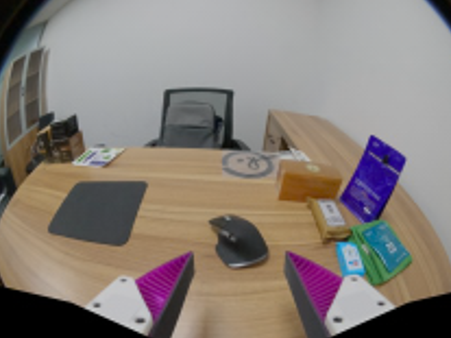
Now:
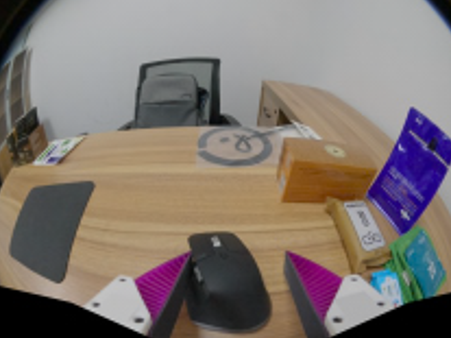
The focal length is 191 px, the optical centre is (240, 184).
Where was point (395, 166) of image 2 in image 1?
[358, 177]
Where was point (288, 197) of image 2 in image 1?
[282, 196]
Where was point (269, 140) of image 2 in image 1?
[271, 162]
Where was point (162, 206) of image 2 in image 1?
[202, 198]
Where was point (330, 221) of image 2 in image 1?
[309, 211]
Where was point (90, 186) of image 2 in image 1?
[143, 184]
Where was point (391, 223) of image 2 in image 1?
[355, 215]
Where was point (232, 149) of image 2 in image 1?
[245, 167]
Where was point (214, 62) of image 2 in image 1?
[228, 93]
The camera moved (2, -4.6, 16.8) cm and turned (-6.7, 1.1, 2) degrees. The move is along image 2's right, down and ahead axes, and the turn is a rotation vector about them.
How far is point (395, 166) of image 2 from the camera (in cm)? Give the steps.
In image 1: (358, 177)
Lens distortion: too large to triangulate
Estimated depth: about 25.1 cm
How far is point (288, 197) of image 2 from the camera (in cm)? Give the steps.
In image 1: (282, 196)
Lens distortion: small
Without the rotation = (282, 196) rotated by (6.7, -1.1, -2) degrees = (278, 172)
Disparity in y = 172 - 197 = -25 px
Pixels from centre = 172 - 184 = -12 px
Depth = (focal length * move down - pixels from centre * move ahead) / disparity = (191 * (-4.6) - (-12) * 16.8) / (-25) = (-878.6 - (-201.6)) / (-25) = -677 / (-25) = 27.1 cm
